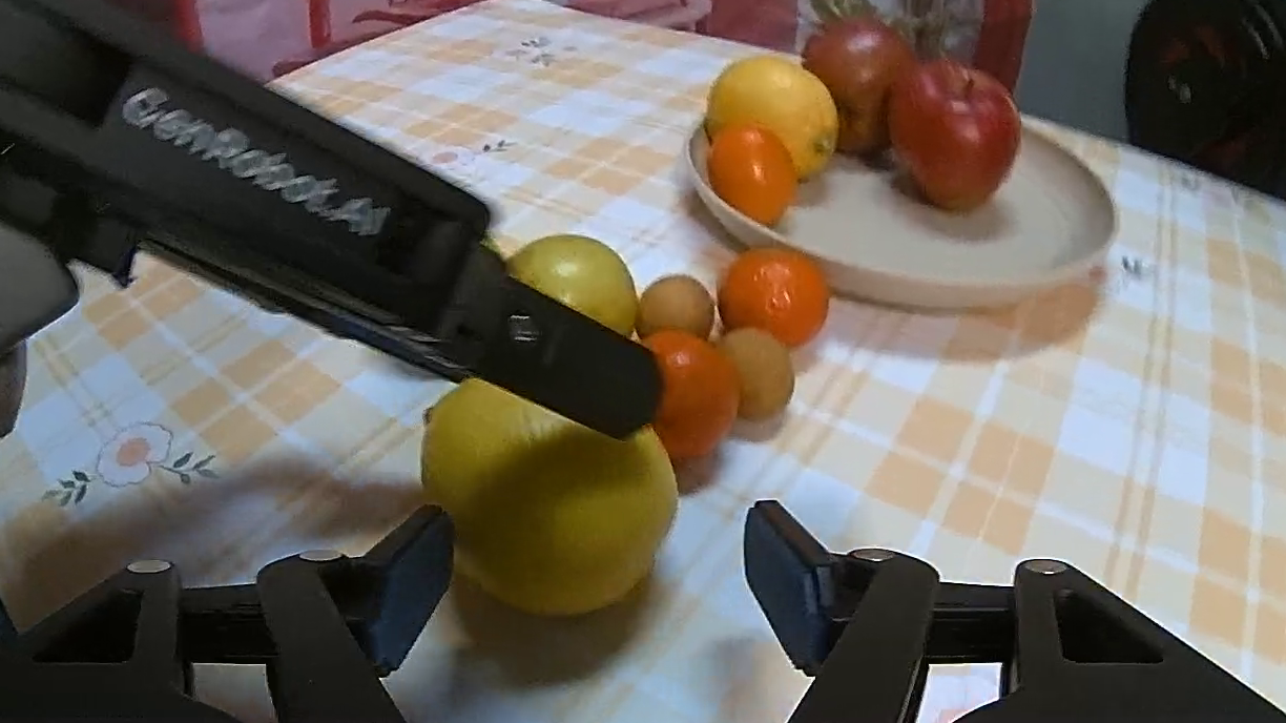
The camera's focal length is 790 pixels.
(1) Width across the yellow fruit located at (x=561, y=512), please. (Unit: mm)
Solution: about 50 millimetres
(2) i need the depth for the red apple located at (x=952, y=119)
(Unit: mm)
Solution: about 291 millimetres
(3) the depth at the yellow fruit located at (x=561, y=512) (mm)?
Solution: about 139 millimetres
